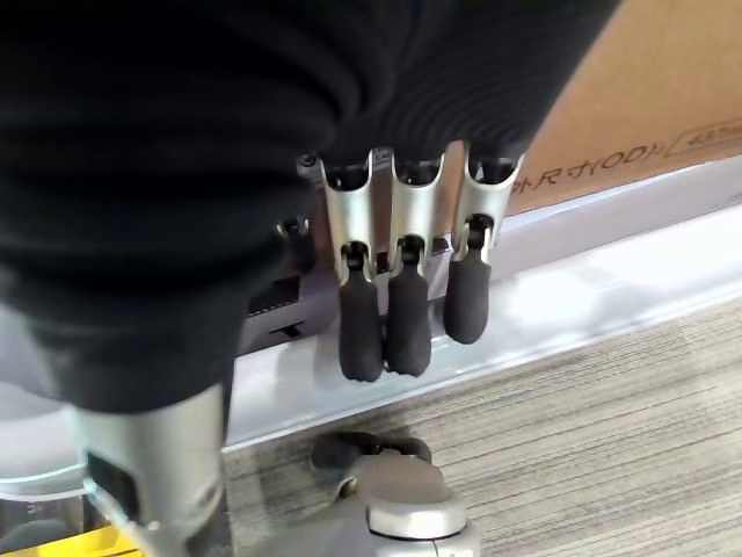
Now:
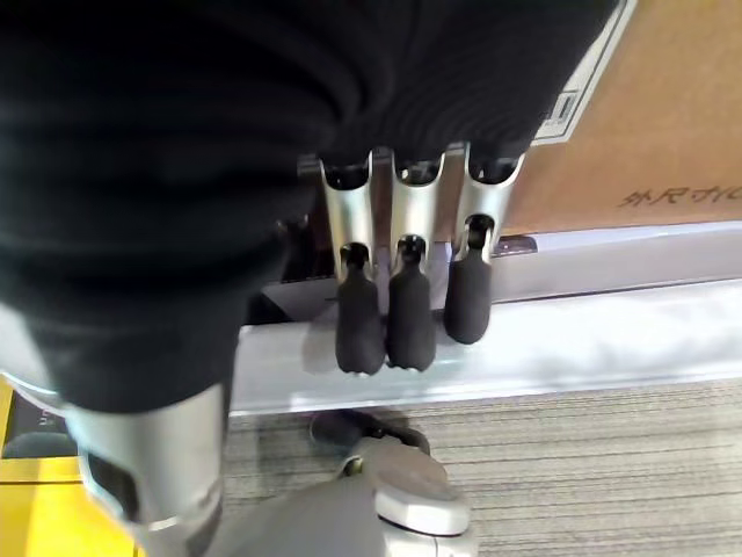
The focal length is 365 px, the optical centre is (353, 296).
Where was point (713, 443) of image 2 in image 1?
[697, 389]
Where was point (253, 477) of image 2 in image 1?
[262, 521]
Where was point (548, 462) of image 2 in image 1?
[547, 441]
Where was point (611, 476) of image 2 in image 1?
[608, 441]
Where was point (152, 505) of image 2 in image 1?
on the gripper
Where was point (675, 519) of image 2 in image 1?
[678, 470]
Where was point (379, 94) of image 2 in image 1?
on the gripper
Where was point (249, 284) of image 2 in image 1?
on the gripper
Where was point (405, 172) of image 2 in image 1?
on the gripper
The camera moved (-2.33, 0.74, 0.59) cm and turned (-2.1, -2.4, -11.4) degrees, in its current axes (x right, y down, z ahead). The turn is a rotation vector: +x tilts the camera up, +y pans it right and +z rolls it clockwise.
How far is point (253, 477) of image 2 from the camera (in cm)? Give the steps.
In image 1: (262, 521)
Lens distortion: small
With the camera's turn undone = (262, 521) rotated by (2.1, 2.4, 11.4) degrees = (240, 481)
Disparity in x = 240 - 253 = -13 px
Pixels from centre = 240 - 353 = -113 px
Depth = (focal length * move right - pixels from centre * move ahead) / disparity = (365 * (-2.33) - (-113) * 0.59) / (-13) = (-850.45 - (-66.67)) / (-13) = -783.78 / (-13) = 60.3 cm
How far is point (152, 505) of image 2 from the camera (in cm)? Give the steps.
In image 1: it moves with the camera, so can't triangulate
Estimated depth ~ 6.9 cm
